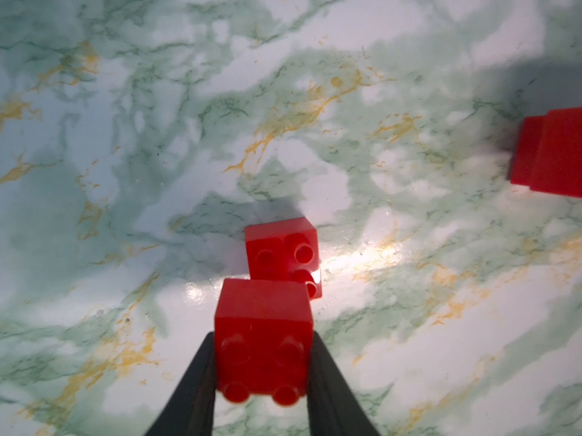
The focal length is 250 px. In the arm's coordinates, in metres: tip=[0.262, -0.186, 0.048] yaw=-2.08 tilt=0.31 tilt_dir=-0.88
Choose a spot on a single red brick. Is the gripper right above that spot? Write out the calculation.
Single red brick: at (261, 314)
Spot straight below the gripper: (257, 345)
Error right in the image ~ 0.000 m
Error up in the image ~ 0.018 m
Image right, in the arm's axes = (cos(yaw), sin(yaw)) = (cos(-2.08), sin(-2.08)) = (-0.487, -0.873)
Image up, in the arm's axes = (-sin(yaw), cos(yaw)) = (0.873, -0.487)
Move = error right * image right + error up * image up = 0.000 * (-0.487, -0.873) + 0.018 * (0.873, -0.487) = (0.016, -0.009) m
New position = tip + move = (0.262, -0.186) + (0.016, -0.009) = (0.278, -0.195) m
Distance to move = sqrt(0.016**2 + (-0.009)**2) = 0.018 m
Lined up (within 0.02 m)? 0.018 < 0.02, so yes
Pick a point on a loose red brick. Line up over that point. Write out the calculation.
Loose red brick: at (280, 247)
Spot straight below the gripper: (257, 345)
Error right in the image ~ 0.013 m
Error up in the image ~ 0.029 m
Image right, in the arm's axes = (cos(yaw), sin(yaw)) = (cos(-2.08), sin(-2.08)) = (-0.487, -0.873)
Image up, in the arm's axes = (-sin(yaw), cos(yaw)) = (0.873, -0.487)
Move = error right * image right + error up * image up = 0.013 * (-0.487, -0.873) + 0.029 * (0.873, -0.487) = (0.019, -0.025) m
New position = tip + move = (0.262, -0.186) + (0.019, -0.025) = (0.281, -0.211) m
Distance to move = sqrt(0.019**2 + (-0.025)**2) = 0.031 m
Lined up already (within 0.02 m)? 0.031 >= 0.02, so no
